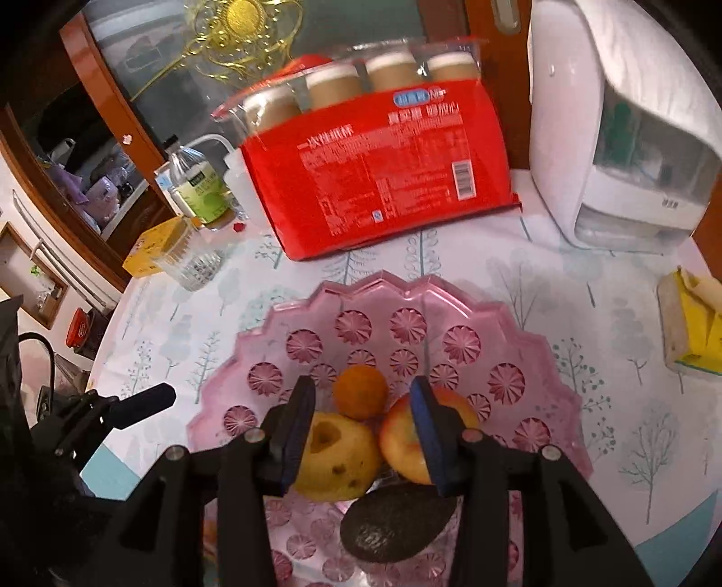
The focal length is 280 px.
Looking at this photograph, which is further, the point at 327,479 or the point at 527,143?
the point at 527,143

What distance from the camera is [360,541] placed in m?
0.13

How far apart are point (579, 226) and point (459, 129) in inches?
6.56

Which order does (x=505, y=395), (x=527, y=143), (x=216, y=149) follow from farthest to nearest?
(x=216, y=149) → (x=527, y=143) → (x=505, y=395)

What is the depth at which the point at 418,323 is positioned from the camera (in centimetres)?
20.3

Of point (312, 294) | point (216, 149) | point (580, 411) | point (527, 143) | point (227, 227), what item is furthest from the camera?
point (227, 227)

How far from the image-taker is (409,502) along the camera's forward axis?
0.446 feet

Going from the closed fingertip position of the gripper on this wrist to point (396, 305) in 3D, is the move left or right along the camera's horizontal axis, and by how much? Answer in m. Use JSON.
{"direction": "right", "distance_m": 0.024}

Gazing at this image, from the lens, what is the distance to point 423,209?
270 mm

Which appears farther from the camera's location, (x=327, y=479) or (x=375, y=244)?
(x=375, y=244)

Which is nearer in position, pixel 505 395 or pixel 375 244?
pixel 505 395

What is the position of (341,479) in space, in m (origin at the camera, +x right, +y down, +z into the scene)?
(-0.012, 0.101, 0.143)

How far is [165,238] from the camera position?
0.41m

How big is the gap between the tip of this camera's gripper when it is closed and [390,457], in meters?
0.06

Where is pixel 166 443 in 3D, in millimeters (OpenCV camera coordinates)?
(-238, 161, 244)

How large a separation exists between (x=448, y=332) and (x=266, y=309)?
208 millimetres

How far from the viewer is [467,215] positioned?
306 mm

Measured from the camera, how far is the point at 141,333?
1.177 ft

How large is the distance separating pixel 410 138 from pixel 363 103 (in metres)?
0.06

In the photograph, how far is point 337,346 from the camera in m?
0.22

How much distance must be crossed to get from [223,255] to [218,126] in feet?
0.85

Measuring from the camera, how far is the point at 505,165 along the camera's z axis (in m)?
0.25

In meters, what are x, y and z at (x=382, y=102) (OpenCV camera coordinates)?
(0.019, -0.194, 0.204)

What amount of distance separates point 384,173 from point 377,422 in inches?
8.77

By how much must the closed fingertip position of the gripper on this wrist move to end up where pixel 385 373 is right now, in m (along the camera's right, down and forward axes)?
(0.018, 0.014, 0.087)

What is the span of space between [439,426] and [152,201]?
1645 mm

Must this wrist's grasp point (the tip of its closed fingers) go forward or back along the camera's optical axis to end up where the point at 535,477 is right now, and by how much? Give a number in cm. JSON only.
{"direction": "back", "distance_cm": 7.2}
